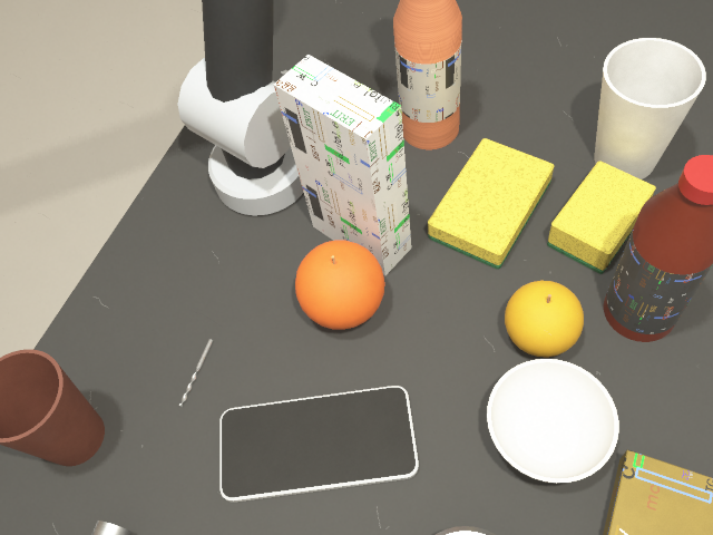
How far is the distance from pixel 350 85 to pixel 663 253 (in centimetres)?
24.9

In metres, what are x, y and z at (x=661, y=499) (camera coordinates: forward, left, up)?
(0.500, -0.215, -0.164)

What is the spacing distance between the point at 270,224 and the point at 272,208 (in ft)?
0.051

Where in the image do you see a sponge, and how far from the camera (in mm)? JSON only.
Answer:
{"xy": [599, 216], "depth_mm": 616}

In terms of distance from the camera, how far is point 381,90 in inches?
30.33

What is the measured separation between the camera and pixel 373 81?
0.779 metres

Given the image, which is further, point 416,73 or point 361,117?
point 416,73

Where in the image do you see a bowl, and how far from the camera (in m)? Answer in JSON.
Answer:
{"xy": [553, 420], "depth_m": 0.561}

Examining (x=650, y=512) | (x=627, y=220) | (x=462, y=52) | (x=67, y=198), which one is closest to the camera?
(x=650, y=512)

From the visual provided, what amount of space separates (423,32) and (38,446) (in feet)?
1.464

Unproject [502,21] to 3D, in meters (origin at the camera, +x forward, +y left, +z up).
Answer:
(0.806, -0.166, 0.279)

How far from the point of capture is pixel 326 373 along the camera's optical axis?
1.990 ft

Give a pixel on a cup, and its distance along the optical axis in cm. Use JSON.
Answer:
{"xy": [31, 401], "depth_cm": 57.5}

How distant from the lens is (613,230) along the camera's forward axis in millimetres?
608

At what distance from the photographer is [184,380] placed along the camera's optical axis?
0.618 meters

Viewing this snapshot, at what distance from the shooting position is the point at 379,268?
1.961 feet

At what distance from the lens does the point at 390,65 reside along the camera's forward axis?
31.07 inches

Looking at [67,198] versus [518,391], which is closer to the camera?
[518,391]

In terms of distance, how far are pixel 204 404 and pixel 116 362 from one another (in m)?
0.095

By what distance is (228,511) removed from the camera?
0.556 metres
